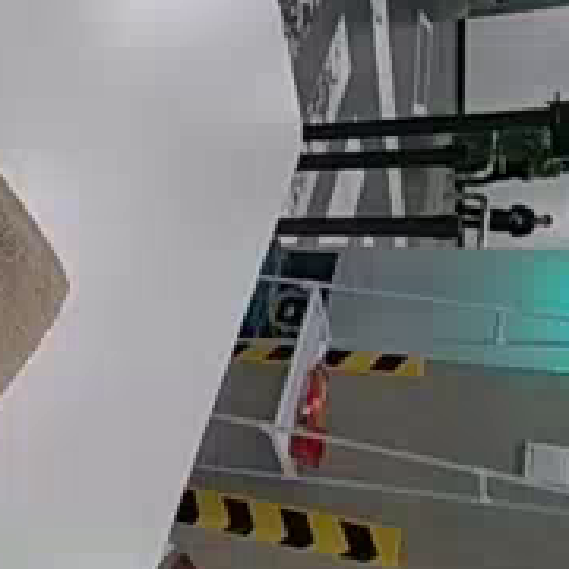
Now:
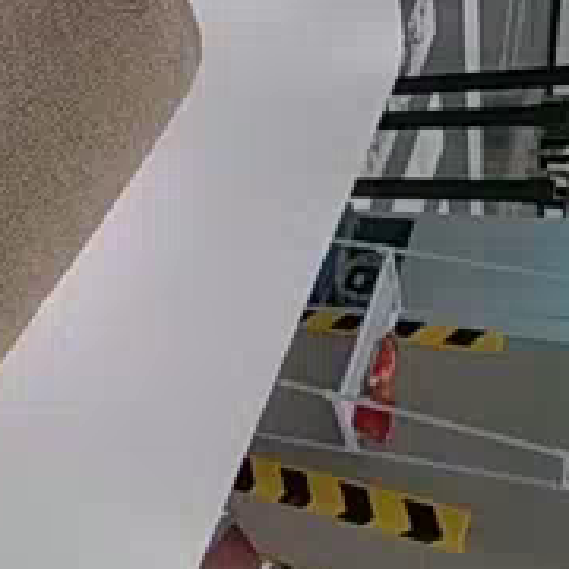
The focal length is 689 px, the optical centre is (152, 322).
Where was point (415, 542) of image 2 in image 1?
[353, 561]
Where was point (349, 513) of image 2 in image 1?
[290, 538]
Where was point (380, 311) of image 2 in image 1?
[309, 343]
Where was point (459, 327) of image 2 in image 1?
[384, 353]
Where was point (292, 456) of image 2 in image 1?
[233, 487]
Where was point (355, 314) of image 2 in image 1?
[287, 345]
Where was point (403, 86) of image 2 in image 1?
[318, 134]
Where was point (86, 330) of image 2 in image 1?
[32, 432]
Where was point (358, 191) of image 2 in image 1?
[283, 229]
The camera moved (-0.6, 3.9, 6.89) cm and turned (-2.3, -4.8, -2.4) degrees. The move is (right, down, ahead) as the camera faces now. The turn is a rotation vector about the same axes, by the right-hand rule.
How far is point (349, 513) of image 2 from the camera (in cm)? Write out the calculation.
In image 1: (290, 538)
Lens distortion: small
Without the rotation = (290, 538) rotated by (2.3, 4.8, 2.4) degrees = (340, 519)
Shift in x = 340 - 349 = -9 px, too small to triangulate
Depth by eye ≈ 205.3 cm
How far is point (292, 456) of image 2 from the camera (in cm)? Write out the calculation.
In image 1: (233, 487)
Lens distortion: small
Without the rotation = (233, 487) rotated by (2.3, 4.8, 2.4) degrees = (285, 464)
Shift in y = 464 - 456 = 8 px, too small to triangulate
Depth by eye ≈ 217.7 cm
